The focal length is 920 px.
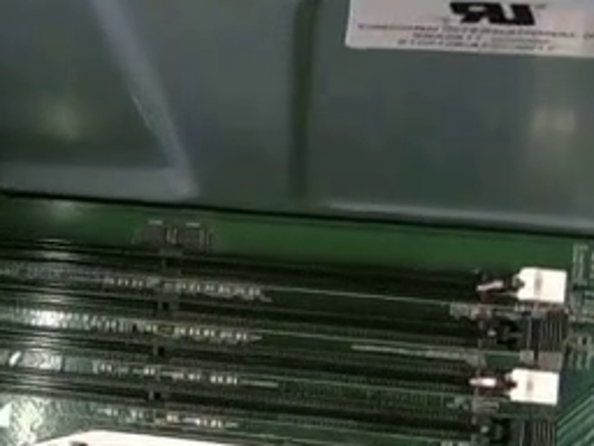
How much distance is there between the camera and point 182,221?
0.706 ft

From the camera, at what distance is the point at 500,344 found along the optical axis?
8.02 inches

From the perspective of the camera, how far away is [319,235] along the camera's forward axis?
213mm

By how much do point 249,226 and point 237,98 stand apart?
3.08 inches

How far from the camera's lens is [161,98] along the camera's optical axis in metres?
0.143

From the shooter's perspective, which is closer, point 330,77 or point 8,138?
point 330,77

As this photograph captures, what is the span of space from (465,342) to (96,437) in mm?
85

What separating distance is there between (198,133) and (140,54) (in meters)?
0.036

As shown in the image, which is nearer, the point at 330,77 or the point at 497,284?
the point at 330,77

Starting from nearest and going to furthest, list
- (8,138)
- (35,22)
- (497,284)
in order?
(35,22) < (8,138) < (497,284)

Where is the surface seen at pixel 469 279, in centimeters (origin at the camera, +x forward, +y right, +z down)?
(21.0, 3.7, 1.3)

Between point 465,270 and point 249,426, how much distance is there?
0.059 meters

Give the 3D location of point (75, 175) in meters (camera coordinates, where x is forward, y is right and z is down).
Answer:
(0.206, -0.050, -0.011)

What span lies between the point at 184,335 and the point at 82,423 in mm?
32

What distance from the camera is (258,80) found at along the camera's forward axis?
13.0 centimetres

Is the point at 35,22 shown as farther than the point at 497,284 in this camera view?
No

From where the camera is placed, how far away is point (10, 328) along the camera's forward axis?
207 mm

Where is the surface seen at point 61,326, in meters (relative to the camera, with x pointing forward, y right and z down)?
(0.209, -0.055, 0.024)

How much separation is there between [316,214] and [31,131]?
71 millimetres

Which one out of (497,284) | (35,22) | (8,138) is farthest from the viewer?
(497,284)

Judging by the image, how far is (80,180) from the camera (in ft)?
0.685

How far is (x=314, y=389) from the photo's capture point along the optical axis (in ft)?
0.682

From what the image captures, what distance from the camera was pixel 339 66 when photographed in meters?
0.124
